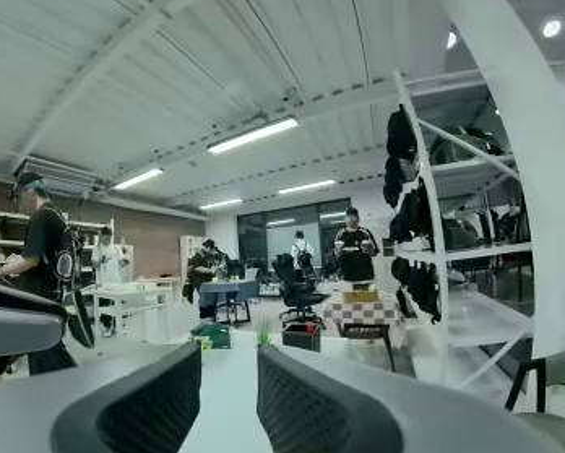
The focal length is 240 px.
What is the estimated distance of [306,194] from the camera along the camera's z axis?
16.927 feet

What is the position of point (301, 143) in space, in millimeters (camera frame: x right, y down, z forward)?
(320, -1308, 3841)

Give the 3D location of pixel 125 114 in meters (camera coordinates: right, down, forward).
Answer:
(-1.806, -1.365, 2.376)

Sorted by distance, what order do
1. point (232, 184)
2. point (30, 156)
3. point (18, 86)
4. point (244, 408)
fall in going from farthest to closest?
point (232, 184)
point (30, 156)
point (18, 86)
point (244, 408)

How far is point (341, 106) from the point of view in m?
2.660

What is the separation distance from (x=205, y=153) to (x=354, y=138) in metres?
2.375

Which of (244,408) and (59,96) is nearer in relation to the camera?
(244,408)

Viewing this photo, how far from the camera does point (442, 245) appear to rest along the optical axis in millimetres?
1071

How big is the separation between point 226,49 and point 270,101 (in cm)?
90.9

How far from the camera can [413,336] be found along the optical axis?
2386mm

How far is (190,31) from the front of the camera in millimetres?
1577

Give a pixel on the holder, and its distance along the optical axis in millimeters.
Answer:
(302, 338), 599 millimeters

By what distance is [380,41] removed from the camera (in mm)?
1943

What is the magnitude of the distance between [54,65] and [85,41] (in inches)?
18.21

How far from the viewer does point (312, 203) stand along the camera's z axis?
516.8 centimetres

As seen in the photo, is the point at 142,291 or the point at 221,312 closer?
the point at 142,291

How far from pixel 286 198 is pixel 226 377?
4697mm

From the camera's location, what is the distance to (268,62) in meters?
2.088
